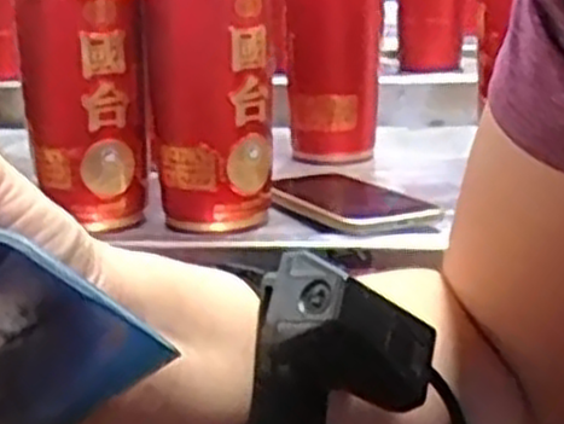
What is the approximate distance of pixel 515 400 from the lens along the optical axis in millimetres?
374

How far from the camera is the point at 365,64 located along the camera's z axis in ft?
2.65

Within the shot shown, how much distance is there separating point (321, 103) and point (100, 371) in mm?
592

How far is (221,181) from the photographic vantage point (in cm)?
60.8

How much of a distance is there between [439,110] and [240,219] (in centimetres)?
45.3

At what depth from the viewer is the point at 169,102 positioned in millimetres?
627

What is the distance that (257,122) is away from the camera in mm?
617

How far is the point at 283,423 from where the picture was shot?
31.3 cm

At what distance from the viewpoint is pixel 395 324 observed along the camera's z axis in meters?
0.30

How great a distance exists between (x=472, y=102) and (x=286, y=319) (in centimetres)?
78.3

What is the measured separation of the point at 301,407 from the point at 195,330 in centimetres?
5.0

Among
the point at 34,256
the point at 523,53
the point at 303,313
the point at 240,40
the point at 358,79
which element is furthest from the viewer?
the point at 358,79

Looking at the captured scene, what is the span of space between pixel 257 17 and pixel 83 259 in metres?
0.37

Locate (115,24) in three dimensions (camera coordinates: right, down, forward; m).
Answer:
(-0.110, -0.124, 0.602)

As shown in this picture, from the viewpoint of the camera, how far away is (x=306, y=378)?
0.30m

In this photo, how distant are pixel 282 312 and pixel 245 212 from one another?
34.8 centimetres

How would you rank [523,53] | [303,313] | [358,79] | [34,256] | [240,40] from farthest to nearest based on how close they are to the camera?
1. [358,79]
2. [240,40]
3. [523,53]
4. [303,313]
5. [34,256]

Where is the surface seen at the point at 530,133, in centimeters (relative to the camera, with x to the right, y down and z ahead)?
(8.6, -2.7, 32.1)

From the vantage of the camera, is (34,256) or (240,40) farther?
(240,40)

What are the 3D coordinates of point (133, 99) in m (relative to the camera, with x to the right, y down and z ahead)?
(-0.101, -0.076, 0.619)

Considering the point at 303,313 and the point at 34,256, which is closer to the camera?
the point at 34,256

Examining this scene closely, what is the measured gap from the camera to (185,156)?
0.61 metres

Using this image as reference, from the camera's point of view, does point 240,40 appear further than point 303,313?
Yes
